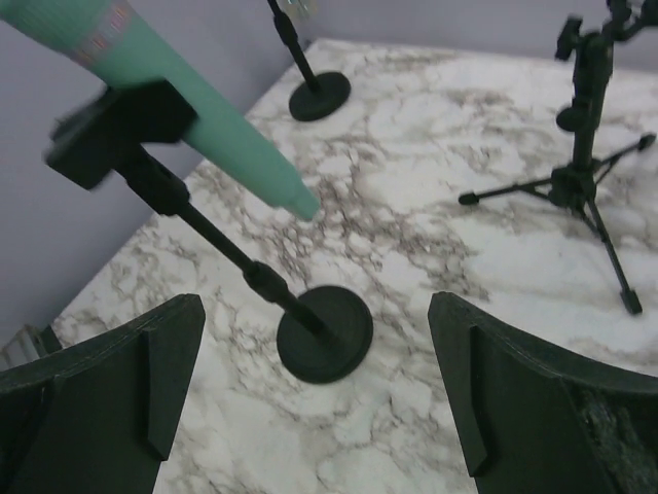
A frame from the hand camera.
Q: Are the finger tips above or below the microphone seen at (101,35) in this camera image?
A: Below
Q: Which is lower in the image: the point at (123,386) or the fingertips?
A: The point at (123,386)
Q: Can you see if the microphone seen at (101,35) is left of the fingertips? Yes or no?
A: Yes
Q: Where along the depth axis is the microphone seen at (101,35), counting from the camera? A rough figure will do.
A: Approx. 7 inches
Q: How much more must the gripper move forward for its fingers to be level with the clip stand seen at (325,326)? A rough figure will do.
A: Approx. 5 inches
